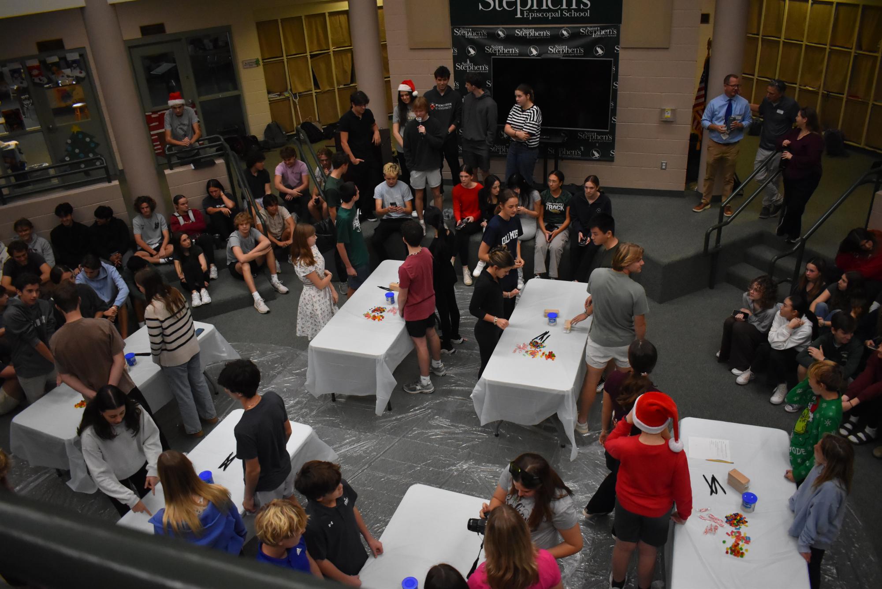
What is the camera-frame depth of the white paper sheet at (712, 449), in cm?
435.9
